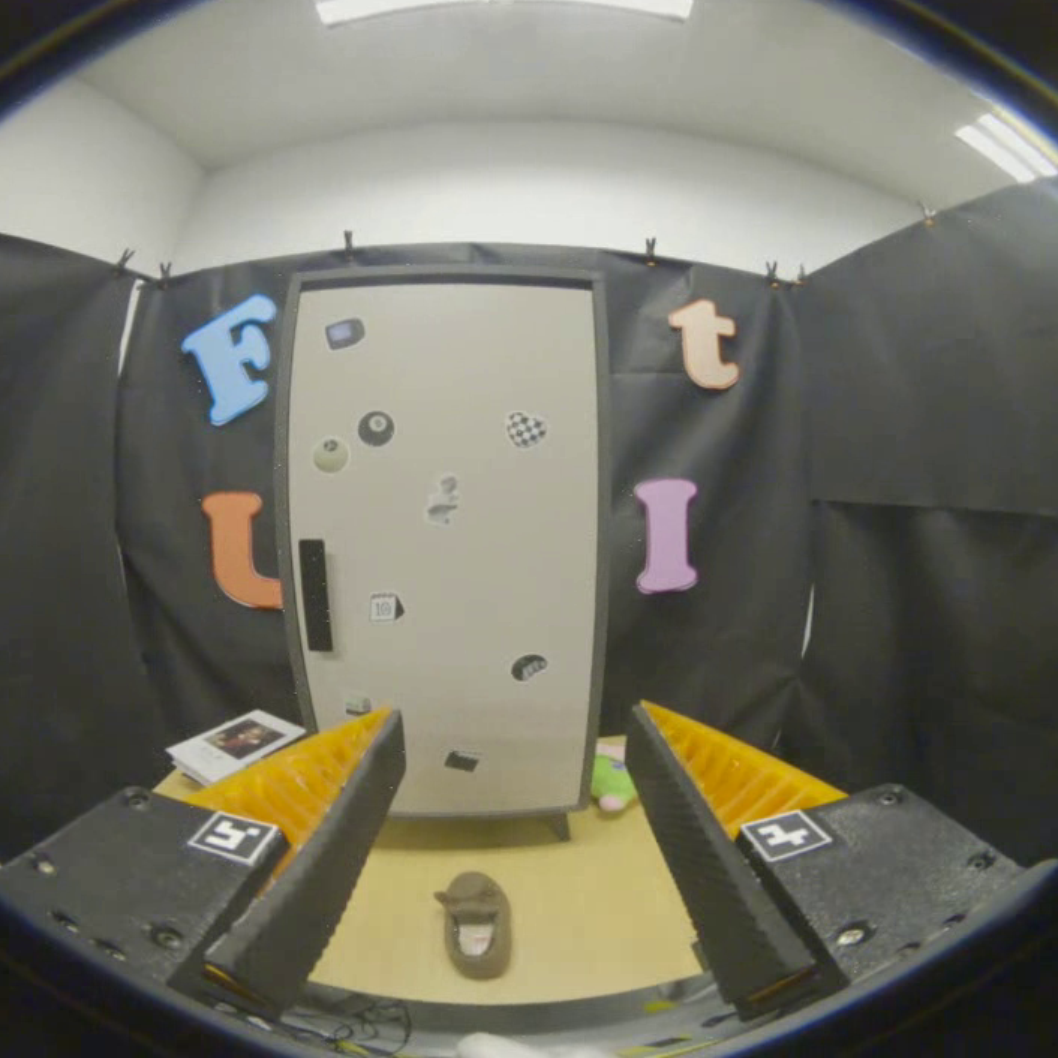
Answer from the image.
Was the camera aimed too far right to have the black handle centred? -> Yes.
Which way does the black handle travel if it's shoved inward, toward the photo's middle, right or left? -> Right.
